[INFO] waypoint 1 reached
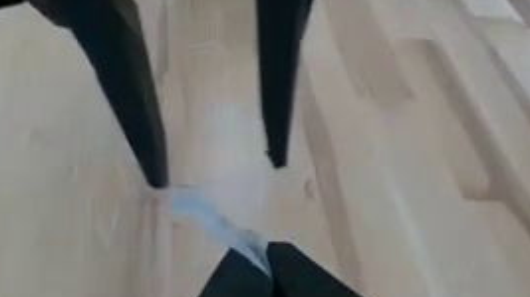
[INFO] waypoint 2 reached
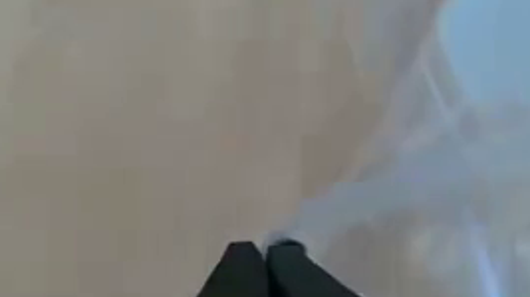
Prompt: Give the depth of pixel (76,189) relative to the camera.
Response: 16.9 centimeters.

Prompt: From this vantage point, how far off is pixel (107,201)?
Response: 17.1 centimeters.

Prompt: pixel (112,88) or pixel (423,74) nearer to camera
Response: Pixel (112,88).

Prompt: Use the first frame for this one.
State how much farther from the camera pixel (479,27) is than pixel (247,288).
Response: 47.8 centimeters.

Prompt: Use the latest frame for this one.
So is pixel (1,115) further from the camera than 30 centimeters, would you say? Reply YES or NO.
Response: NO.

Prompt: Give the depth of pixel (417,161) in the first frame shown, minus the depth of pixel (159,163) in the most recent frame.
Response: 24.1 centimeters.

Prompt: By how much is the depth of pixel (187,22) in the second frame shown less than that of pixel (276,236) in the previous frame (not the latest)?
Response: 16.1 centimeters.

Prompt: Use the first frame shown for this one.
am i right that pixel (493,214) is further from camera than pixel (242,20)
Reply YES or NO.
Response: NO.

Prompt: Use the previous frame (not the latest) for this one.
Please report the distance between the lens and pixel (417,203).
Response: 39.0 centimeters.

